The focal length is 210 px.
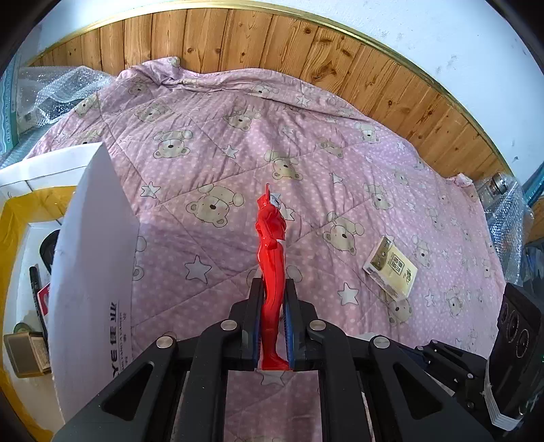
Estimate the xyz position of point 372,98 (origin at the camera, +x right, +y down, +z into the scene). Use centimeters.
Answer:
(22.8, -30.1, 36.6)

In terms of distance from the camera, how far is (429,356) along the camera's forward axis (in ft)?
0.383

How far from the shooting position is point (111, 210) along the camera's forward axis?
13.2cm

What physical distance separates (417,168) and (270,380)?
1.762 feet

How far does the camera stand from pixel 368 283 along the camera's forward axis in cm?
24.1

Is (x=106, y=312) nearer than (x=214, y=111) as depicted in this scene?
Yes

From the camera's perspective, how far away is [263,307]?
0.098 meters

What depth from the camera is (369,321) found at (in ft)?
0.701

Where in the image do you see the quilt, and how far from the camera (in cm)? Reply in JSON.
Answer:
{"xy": [340, 163], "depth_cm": 34.3}

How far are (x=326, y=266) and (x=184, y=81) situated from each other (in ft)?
1.496

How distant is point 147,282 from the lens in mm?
181

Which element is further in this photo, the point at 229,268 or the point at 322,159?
the point at 322,159

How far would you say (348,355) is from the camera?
0.197ft

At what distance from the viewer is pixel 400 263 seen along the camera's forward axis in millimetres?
237

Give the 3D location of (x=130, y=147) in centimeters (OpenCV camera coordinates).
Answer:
(-21.5, -12.6, 24.5)

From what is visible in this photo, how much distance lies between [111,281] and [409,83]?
1.961 feet

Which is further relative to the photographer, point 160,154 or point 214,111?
point 214,111

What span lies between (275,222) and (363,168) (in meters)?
0.305
